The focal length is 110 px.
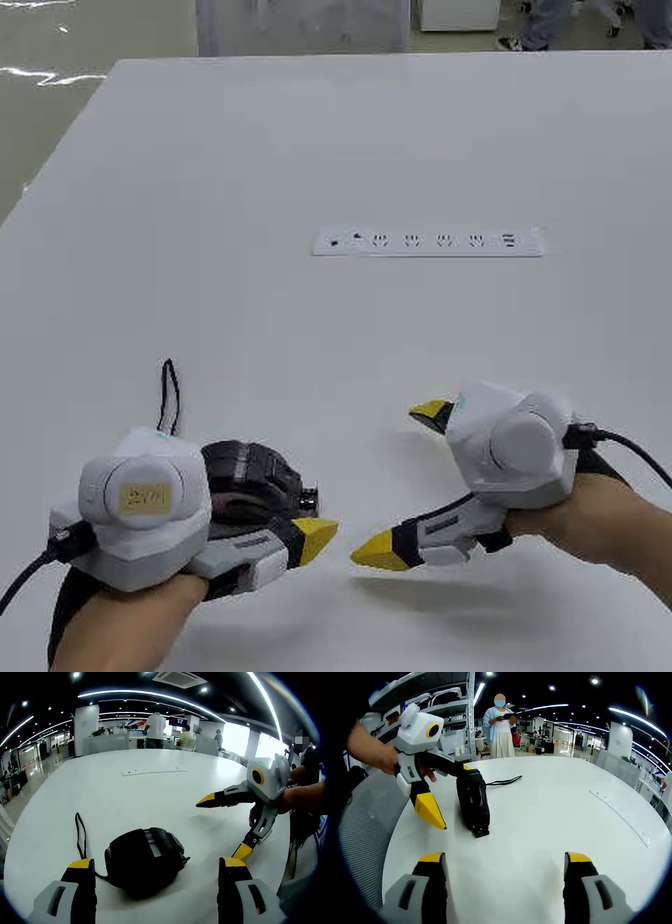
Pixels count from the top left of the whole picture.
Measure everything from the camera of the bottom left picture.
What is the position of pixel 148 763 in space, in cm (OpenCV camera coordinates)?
(-7.3, -21.2, 53.9)

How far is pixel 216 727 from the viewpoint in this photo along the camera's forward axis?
4.46m

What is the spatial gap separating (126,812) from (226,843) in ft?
0.74

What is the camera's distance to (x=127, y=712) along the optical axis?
14.825 feet

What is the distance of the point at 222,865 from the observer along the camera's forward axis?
0.271ft

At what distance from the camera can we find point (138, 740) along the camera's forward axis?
3.21 meters

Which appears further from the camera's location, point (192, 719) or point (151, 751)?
point (192, 719)

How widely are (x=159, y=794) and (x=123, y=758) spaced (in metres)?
0.45

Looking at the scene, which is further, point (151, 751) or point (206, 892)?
point (151, 751)

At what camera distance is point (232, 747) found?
4067 millimetres

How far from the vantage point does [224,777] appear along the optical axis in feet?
1.73

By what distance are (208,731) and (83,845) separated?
704.2 centimetres

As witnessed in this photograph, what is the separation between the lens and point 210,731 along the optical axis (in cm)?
486.8

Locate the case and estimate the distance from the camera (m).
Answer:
[144,857], 0.080 m

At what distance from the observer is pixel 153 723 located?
209.4cm

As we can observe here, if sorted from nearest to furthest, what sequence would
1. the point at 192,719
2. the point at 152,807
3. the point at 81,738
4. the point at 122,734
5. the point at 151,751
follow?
the point at 152,807, the point at 151,751, the point at 122,734, the point at 81,738, the point at 192,719

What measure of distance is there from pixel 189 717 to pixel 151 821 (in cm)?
696.8

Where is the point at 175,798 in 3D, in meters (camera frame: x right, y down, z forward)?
(0.036, -0.021, 0.309)
